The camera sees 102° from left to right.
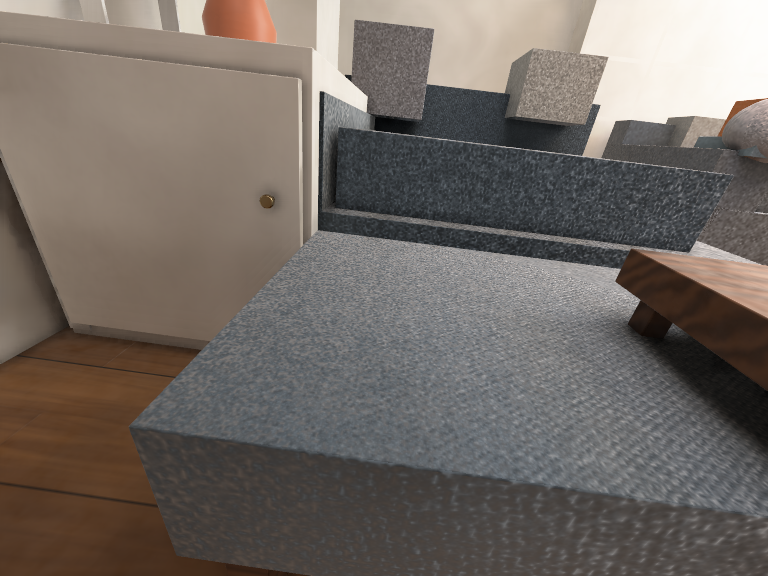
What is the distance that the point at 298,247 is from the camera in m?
0.698

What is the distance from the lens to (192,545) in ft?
0.937

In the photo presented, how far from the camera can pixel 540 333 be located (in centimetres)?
38.7

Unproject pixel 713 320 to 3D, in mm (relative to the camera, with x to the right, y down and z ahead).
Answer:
(315, 31, 298)

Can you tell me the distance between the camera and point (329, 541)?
0.869 ft

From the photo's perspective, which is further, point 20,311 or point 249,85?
point 20,311

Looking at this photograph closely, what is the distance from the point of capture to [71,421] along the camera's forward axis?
0.644m

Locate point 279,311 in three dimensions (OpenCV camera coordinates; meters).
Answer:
(-0.123, 0.028, 0.368)

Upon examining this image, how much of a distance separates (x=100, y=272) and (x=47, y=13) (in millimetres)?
639

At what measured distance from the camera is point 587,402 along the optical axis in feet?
0.945

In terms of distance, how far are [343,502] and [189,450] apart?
0.119m

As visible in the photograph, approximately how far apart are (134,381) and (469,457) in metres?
0.855

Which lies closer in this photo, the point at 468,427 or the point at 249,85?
the point at 468,427

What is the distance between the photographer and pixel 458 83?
252.9cm

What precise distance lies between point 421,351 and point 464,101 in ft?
5.015

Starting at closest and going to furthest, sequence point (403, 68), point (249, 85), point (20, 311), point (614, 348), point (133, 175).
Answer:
point (614, 348) → point (249, 85) → point (133, 175) → point (20, 311) → point (403, 68)

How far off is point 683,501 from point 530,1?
3166mm

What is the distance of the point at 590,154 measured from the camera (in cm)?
241.8

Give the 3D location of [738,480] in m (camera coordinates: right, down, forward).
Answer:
(0.264, 0.143, 0.232)

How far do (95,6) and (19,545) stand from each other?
1.155 m

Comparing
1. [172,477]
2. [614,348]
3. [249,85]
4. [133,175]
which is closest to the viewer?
[172,477]

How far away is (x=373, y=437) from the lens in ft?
0.757

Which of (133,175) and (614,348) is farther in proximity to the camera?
(133,175)
